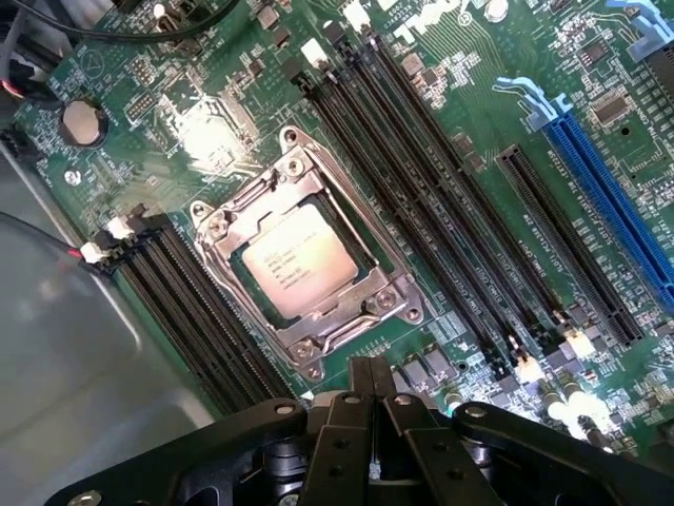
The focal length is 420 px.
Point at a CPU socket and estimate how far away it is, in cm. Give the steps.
Position in the image: (312, 268)
Edges: (247, 185), (366, 331)
Apparent span = sqrt((366 - 247)^2 + (331 - 185)^2) = 188 px
Physical span ≈ 8.4 cm
Distance = focal length * physical span / apparent span = 420 * 8.4 / 188 = 18.8 cm
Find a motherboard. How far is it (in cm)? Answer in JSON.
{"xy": [310, 185], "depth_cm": 17.7}
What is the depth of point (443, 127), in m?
0.168
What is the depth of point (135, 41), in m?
0.163
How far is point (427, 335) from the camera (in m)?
0.186
